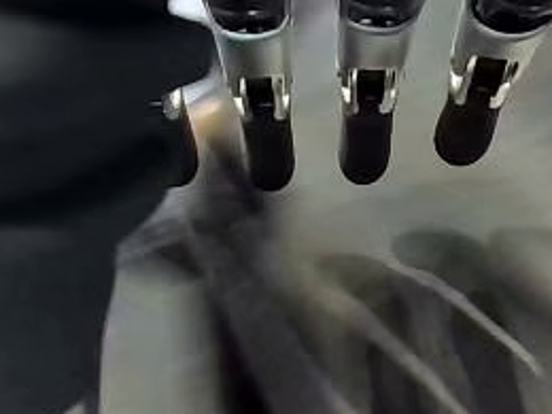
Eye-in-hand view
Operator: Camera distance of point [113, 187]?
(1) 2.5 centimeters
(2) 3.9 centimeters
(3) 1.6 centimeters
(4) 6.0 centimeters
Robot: (4)
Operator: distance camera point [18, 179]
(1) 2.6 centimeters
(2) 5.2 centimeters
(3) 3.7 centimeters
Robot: (2)
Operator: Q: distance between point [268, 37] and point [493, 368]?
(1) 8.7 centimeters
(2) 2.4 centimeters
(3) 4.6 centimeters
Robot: (1)
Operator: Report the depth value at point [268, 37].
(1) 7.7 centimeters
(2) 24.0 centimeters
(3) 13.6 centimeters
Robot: (3)
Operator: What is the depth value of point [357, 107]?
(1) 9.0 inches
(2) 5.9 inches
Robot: (2)
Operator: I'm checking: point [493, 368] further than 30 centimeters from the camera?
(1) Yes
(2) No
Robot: (2)
